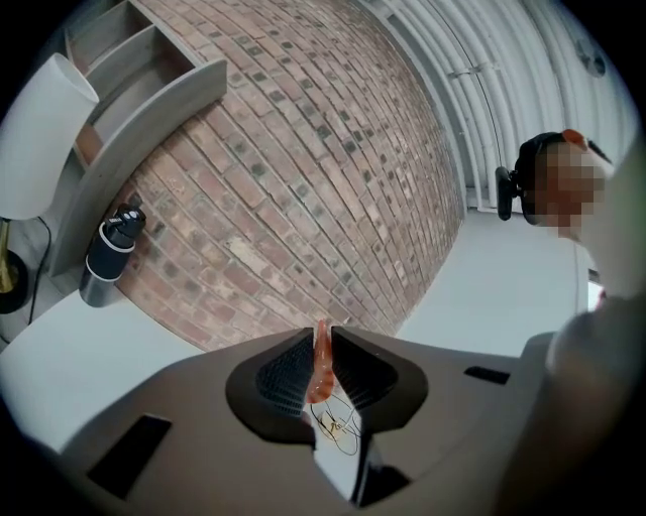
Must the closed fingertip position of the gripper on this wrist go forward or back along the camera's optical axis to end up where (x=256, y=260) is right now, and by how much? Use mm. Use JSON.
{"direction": "forward", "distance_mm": 276}

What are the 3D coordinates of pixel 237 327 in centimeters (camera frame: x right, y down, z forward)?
(-25.4, 21.3, 39.9)

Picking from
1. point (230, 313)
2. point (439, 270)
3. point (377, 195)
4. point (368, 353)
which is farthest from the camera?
point (439, 270)

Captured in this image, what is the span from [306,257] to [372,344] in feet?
1.275

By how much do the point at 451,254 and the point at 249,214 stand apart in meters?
1.397

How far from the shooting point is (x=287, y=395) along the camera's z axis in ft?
0.225

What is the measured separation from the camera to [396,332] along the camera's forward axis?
877 millimetres

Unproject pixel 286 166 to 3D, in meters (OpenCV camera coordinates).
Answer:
(-0.095, -0.235, 0.360)

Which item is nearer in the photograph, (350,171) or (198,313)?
(198,313)

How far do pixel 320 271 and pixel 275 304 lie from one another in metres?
0.176

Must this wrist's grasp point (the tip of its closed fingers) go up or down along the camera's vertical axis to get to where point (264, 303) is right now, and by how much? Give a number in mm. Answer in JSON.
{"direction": "down", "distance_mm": 88}

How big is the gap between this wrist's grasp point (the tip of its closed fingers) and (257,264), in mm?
334

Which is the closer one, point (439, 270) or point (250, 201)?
point (250, 201)

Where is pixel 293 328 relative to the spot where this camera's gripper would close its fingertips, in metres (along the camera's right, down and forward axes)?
(-0.109, 0.195, 0.382)

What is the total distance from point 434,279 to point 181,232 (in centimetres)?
137.2

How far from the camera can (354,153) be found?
440mm

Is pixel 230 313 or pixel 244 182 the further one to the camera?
pixel 230 313

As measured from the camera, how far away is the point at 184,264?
299mm

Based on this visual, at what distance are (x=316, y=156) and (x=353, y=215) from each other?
218mm

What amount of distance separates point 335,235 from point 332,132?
32.5 centimetres

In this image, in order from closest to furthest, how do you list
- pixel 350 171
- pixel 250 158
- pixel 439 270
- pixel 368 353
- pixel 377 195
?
1. pixel 368 353
2. pixel 250 158
3. pixel 350 171
4. pixel 377 195
5. pixel 439 270

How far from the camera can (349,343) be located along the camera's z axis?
0.263ft

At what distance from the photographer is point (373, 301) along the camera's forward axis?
2.182 ft

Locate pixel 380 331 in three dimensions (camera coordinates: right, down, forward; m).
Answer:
(0.320, 0.418, 0.769)

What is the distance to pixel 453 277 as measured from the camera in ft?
2.985

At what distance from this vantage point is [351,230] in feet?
1.657

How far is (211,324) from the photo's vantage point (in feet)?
1.180
